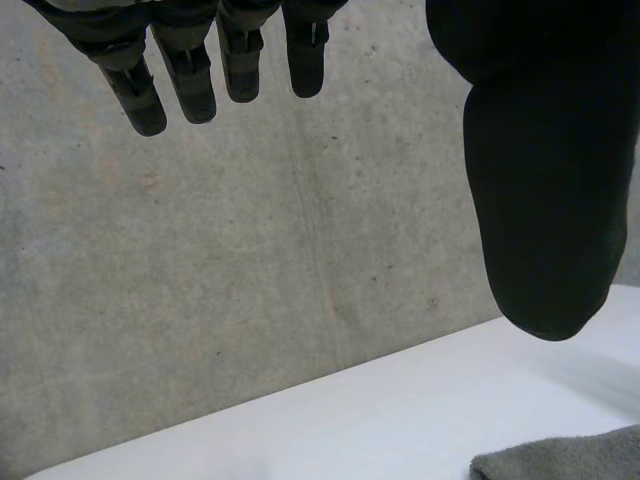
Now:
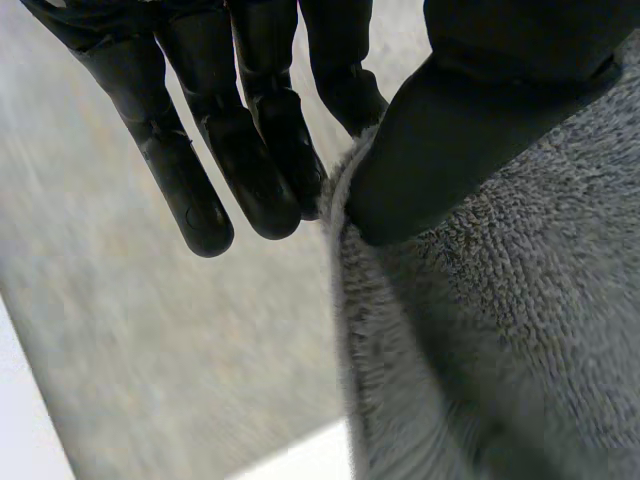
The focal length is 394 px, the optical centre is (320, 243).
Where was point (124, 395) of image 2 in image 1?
[40, 347]
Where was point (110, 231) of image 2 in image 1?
[48, 180]
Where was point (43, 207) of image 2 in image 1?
out of view
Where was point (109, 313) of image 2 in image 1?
[35, 264]
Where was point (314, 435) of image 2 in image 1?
[224, 410]
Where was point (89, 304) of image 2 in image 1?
[14, 251]
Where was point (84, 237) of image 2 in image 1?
[17, 180]
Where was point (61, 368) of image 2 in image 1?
out of view
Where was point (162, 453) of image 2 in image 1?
[72, 406]
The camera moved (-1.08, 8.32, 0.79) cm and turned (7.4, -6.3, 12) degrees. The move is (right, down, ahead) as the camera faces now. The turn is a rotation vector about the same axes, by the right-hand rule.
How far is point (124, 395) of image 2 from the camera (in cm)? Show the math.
Match in image 1: (40, 347)
Lens distortion: small
Without the rotation = (40, 347) rotated by (-7.4, 6.3, -12) degrees = (120, 446)
Parallax in y = 446 - 395 = 51 px
Pixels from centre = 446 - 243 = 203 px
Depth = (focal length · move down - pixels from centre · move ahead) / parallax = (394 · 8.32 - 203 · 0.79) / 51 = (3278.08 - 160.37) / 51 = 3117.71 / 51 = 61.1 cm
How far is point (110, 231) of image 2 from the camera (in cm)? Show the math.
Match in image 1: (48, 180)
Lens distortion: small
Without the rotation = (48, 180) rotated by (-7.4, 6.3, -12) degrees = (107, 283)
Parallax in y = 283 - 231 = 52 px
Pixels from centre = 283 - 243 = 40 px
Depth = (focal length · move down - pixels from centre · move ahead) / parallax = (394 · 8.32 - 40 · 0.79) / 52 = (3278.08 - 31.6) / 52 = 3246.48 / 52 = 62.4 cm
